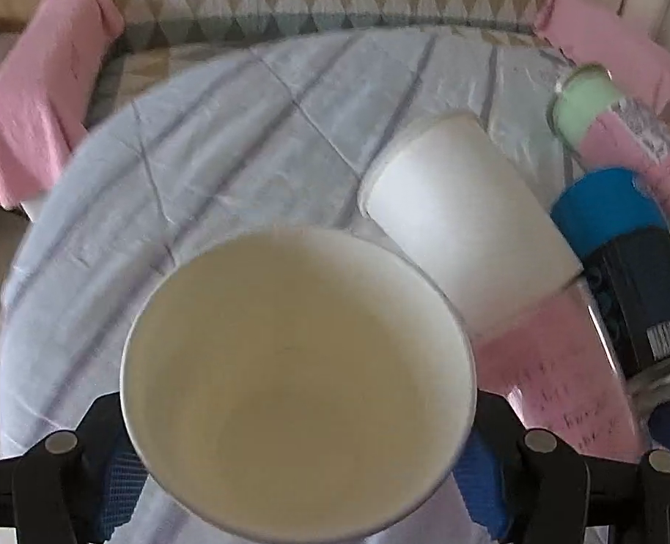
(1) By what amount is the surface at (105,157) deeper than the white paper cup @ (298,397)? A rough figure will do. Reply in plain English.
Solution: About 6 in further away.
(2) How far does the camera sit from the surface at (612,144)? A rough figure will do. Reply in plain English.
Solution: Roughly 9 in from the viewpoint.
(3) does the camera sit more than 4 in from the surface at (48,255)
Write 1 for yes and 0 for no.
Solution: 1
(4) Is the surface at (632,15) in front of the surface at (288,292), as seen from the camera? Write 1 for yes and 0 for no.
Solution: 0
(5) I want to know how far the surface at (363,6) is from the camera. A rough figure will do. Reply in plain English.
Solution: Close to 44 in.
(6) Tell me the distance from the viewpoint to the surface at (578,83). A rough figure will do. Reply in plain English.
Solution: 10 in from the camera.
